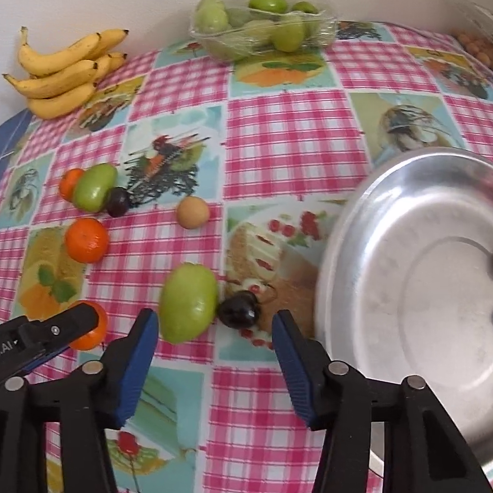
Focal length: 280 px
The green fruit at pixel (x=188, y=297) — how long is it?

0.051 m

